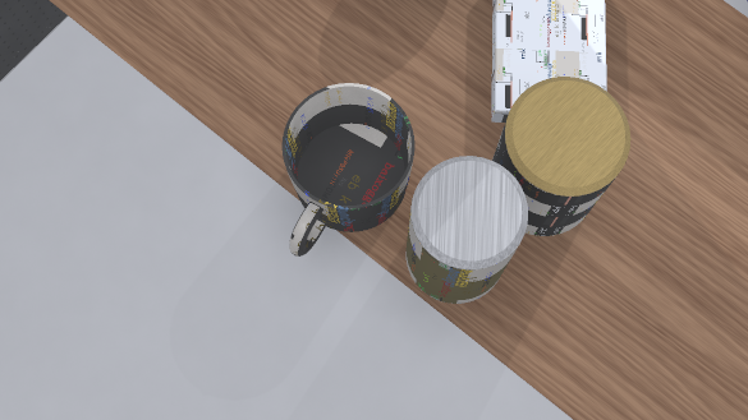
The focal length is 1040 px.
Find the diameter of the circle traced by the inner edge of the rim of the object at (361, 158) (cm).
8
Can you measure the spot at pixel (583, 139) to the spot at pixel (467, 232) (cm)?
9
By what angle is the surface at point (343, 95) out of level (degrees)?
88
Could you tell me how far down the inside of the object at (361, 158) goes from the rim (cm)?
6
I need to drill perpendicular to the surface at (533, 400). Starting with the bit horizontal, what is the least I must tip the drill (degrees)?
90
